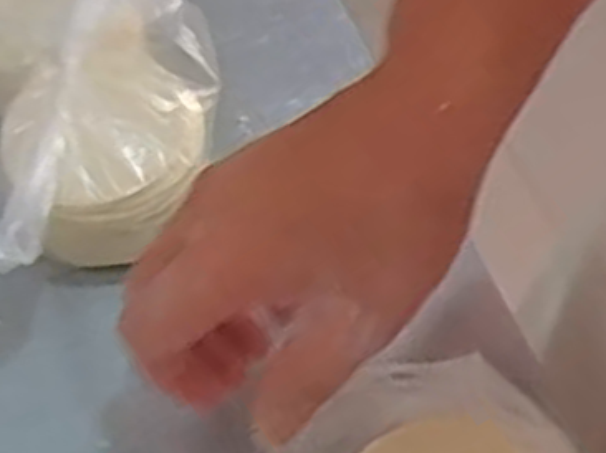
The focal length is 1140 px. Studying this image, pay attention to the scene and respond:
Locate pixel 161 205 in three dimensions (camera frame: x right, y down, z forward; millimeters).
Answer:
(-63, -9, 505)

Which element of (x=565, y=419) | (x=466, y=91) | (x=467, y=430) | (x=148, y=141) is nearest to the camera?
(x=466, y=91)

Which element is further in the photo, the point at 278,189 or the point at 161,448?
the point at 161,448

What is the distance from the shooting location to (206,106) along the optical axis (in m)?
0.528

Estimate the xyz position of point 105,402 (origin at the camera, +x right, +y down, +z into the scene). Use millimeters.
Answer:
(-87, 77, 499)

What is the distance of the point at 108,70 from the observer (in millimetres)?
550

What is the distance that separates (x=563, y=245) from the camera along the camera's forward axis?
599 mm

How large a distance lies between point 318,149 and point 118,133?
0.588 feet

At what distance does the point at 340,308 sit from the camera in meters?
0.363

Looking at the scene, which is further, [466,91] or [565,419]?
[565,419]

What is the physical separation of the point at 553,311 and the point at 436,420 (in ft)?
0.673

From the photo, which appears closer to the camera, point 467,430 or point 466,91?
point 466,91

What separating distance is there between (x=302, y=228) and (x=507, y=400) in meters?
0.143

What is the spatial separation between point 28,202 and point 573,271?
285mm

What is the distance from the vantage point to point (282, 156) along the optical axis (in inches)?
14.47

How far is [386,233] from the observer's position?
1.150 feet

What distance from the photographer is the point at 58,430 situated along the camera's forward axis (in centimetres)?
49.3

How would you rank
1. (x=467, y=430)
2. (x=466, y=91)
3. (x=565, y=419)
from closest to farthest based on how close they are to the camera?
(x=466, y=91)
(x=467, y=430)
(x=565, y=419)

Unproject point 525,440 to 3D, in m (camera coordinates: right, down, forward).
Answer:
(0.086, 0.083, 0.451)

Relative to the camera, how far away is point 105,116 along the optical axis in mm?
510

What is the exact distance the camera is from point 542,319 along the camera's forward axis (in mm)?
663

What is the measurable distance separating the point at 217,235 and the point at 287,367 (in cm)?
5.1

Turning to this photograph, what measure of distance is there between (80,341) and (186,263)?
15.6 centimetres
